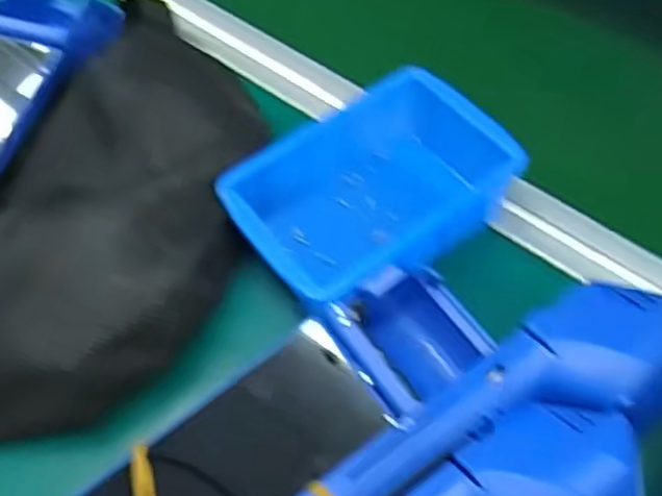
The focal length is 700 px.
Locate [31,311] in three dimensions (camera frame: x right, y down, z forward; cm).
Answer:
(-15.0, 3.2, 35.1)

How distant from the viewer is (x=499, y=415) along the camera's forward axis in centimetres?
28.7

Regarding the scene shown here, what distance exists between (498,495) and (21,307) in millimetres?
245

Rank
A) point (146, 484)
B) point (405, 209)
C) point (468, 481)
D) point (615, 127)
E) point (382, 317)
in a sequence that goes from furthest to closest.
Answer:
point (615, 127) > point (405, 209) > point (382, 317) > point (146, 484) > point (468, 481)

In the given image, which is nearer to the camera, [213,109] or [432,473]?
[432,473]

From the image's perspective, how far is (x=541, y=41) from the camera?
33.75 inches

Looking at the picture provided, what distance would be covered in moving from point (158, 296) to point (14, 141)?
168 mm

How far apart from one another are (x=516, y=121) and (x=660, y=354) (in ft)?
2.061

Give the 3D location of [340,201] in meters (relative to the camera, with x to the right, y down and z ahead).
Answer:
(0.006, -0.028, 0.424)

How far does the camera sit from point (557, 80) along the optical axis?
833mm

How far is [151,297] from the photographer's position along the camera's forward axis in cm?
34.8

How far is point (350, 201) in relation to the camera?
425 mm

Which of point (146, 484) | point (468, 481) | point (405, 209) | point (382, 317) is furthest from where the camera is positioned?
point (405, 209)

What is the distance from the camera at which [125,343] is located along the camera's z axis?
34.9 cm

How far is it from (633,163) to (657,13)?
0.160 m

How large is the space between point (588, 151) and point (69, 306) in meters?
0.628

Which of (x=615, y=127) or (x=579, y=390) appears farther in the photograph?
(x=615, y=127)

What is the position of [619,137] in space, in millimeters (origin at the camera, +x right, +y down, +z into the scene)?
(315, -121, 764)

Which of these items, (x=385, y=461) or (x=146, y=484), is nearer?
(x=385, y=461)

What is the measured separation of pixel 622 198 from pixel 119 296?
58.1cm

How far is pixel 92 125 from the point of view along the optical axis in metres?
0.422

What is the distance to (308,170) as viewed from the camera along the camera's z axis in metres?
0.412

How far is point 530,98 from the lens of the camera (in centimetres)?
86.2
